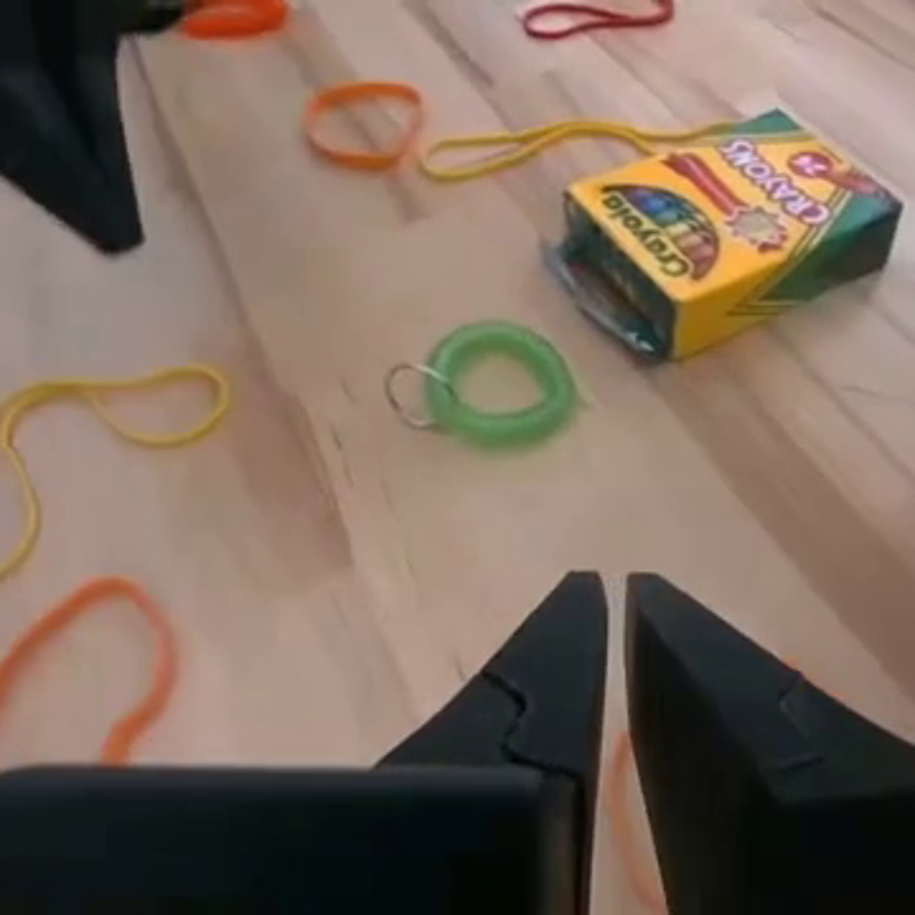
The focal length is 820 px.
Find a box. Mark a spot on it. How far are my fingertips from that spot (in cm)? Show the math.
Where the fingertips would meet: pixel (626, 601), depth ≈ 10.9 cm
Box: pixel (743, 219), depth ≈ 28.3 cm
Forward = object depth − fingertip depth = 28.3 − 10.9 = 17.4 cm
Right of the fingertips ≈ 5.7 cm
Down from the fingertips ≈ -10.2 cm
Total distance = √(forward² + right² + down²) = √(17.4² + 5.7² + (-10.2)²) = 21.0 cm
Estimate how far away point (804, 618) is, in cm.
22.4
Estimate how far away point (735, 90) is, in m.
0.38
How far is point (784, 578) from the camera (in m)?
0.23
